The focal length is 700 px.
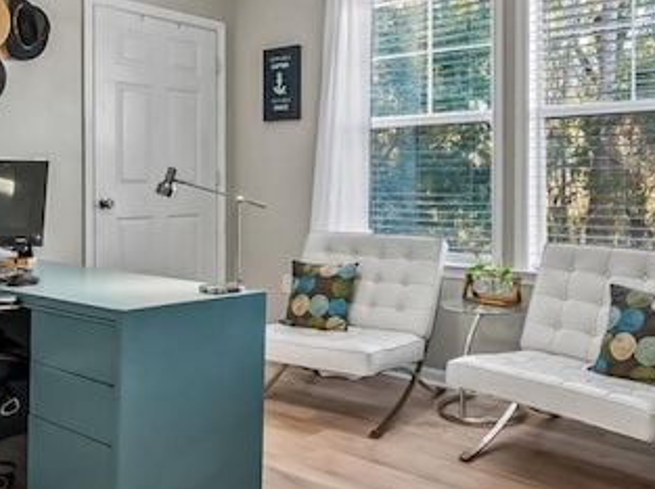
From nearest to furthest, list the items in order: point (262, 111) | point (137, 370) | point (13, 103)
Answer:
point (137, 370) < point (13, 103) < point (262, 111)

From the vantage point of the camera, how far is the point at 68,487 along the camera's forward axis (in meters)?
2.13

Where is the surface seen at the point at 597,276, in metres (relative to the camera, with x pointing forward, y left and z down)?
(2.90, -1.14, 0.13)

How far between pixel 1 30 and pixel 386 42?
1978 millimetres

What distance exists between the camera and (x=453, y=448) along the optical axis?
294 cm

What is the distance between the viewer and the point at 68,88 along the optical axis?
3868 millimetres

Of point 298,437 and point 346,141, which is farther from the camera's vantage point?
point 346,141

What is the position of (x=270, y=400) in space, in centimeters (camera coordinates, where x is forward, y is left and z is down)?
(364, 27, 76)

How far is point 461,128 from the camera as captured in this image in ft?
11.8

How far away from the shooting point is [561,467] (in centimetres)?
273

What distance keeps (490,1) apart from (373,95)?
0.86m

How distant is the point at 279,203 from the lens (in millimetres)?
4439

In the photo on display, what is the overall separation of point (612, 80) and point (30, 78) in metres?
2.93

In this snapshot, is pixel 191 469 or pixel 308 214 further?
pixel 308 214

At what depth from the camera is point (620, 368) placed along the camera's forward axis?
8.47 feet

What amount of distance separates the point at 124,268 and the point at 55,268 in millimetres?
1199

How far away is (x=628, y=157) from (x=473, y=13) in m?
1.10

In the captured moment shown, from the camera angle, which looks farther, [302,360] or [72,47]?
[72,47]

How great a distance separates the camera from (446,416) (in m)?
3.30

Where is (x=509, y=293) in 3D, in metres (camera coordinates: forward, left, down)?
(3.23, -0.85, 0.22)

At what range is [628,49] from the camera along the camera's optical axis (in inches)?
117

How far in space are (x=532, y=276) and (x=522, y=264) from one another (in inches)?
3.5

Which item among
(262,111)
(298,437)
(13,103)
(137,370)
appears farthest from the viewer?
(262,111)
